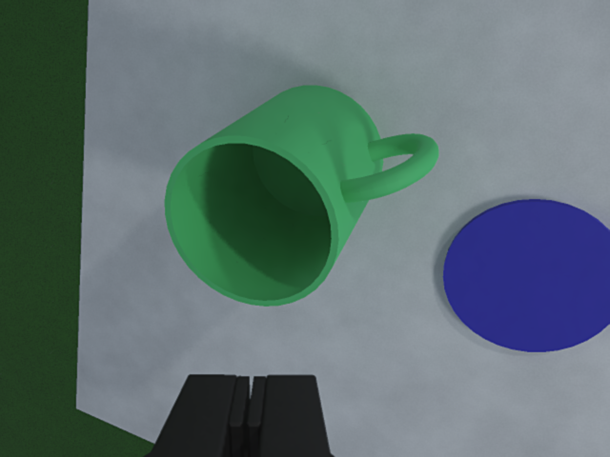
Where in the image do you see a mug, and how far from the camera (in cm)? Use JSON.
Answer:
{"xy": [272, 205], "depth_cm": 33.0}

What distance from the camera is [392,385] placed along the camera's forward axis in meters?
0.375

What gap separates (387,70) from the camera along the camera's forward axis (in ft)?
0.952

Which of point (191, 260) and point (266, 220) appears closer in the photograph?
point (191, 260)

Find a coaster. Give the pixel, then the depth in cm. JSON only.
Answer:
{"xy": [531, 275], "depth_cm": 30.9}

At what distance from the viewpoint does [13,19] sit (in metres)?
1.316

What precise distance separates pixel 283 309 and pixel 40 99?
4.101 ft

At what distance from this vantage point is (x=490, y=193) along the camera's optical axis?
30.1 centimetres

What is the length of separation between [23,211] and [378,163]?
1.508 metres

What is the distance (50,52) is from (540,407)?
1.330 metres

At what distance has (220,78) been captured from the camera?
32.0 centimetres

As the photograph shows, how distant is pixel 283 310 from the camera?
1.235 ft

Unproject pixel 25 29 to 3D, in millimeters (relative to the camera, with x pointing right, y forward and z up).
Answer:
(-649, 1317, 463)

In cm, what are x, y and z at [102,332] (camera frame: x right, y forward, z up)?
(-15.7, 43.9, -8.1)

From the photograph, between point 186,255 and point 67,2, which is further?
point 67,2

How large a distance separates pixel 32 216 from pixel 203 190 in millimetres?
1466

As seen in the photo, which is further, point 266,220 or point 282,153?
point 266,220

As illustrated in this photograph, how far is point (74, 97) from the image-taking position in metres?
1.356

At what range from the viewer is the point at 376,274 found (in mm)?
343
